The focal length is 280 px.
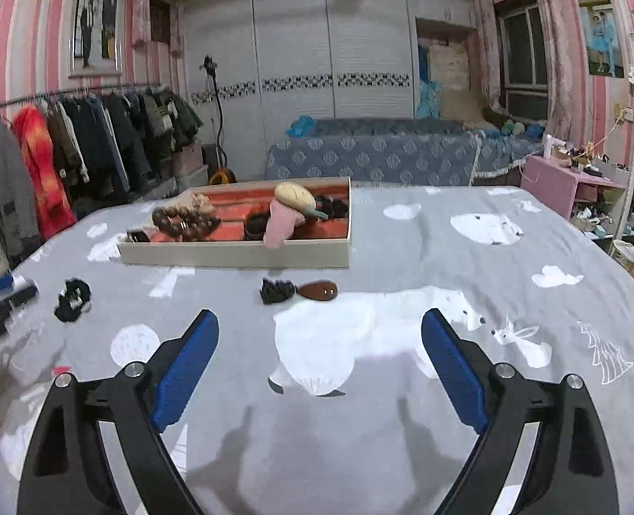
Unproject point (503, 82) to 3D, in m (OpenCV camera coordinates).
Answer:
(2.285, -2.080, 2.339)

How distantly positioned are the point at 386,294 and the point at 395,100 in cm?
349.8

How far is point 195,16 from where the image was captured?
2.371 meters

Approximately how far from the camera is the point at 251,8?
238.4cm

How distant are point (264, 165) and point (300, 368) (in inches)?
141.93

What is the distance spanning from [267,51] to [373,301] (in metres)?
3.619

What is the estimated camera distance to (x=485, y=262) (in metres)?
0.275

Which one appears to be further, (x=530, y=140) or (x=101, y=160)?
(x=530, y=140)

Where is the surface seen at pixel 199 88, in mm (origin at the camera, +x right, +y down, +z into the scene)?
(-1549, -2186, 2953)

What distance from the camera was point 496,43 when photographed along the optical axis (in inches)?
78.93

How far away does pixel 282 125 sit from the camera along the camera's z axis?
3231 millimetres

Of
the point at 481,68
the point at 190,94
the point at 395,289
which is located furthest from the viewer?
the point at 190,94

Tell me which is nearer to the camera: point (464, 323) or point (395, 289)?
point (464, 323)

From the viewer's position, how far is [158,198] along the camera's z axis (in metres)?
2.177

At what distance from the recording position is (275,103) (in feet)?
10.141

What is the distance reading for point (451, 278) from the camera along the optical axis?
0.261 meters

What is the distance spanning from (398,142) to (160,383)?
1608 mm

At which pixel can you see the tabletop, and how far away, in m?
(408, 426), 0.143 m
